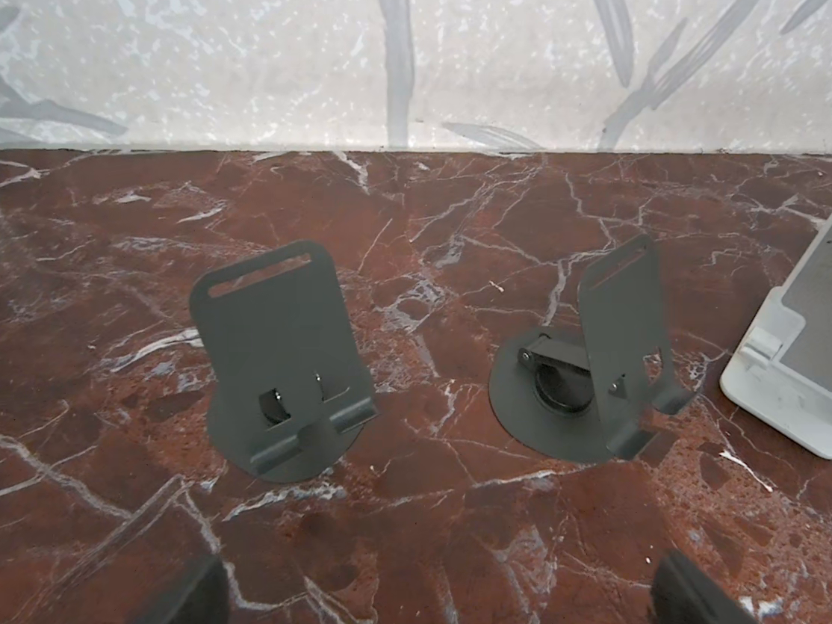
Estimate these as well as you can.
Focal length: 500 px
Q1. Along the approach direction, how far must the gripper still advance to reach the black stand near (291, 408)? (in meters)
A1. 0.114 meters.

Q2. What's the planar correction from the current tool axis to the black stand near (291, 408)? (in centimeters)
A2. Left 6.5 centimeters / down 5.3 centimeters.

